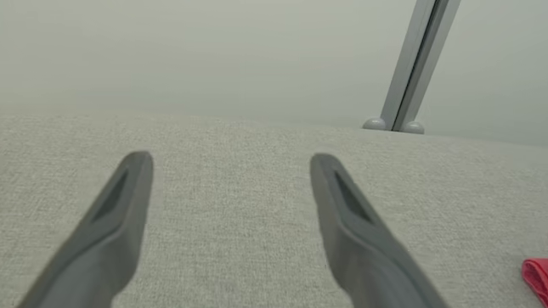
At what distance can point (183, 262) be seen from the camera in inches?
9.70

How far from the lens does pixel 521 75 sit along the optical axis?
0.725 meters

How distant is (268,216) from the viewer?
291 millimetres

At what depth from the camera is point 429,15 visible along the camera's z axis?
0.673m

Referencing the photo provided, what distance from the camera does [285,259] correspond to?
0.260 meters

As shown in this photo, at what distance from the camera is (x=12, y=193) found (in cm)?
28.0

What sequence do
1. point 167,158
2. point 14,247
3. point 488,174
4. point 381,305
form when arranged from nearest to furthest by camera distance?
point 381,305 → point 14,247 → point 167,158 → point 488,174

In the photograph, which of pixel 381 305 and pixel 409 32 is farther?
pixel 409 32

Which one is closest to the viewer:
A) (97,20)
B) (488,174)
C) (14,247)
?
(14,247)

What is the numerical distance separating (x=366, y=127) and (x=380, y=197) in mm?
446

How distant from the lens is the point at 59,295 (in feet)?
0.215

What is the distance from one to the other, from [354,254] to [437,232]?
0.246 metres

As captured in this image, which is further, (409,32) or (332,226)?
(409,32)

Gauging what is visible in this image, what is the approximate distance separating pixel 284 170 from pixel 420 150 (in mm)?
152

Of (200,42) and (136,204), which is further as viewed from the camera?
(200,42)

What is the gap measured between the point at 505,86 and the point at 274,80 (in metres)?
0.400

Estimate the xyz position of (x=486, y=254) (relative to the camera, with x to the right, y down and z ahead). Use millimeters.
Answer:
(141, 67, 288)

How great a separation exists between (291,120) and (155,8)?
0.298 meters

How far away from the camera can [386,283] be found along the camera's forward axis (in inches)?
2.80

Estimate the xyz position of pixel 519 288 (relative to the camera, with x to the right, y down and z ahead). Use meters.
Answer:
(0.150, 0.082, 0.266)

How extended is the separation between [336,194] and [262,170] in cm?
25.6

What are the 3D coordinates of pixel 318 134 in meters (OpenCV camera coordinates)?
(0.044, -0.021, 0.422)

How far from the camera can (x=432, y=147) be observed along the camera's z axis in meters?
0.429
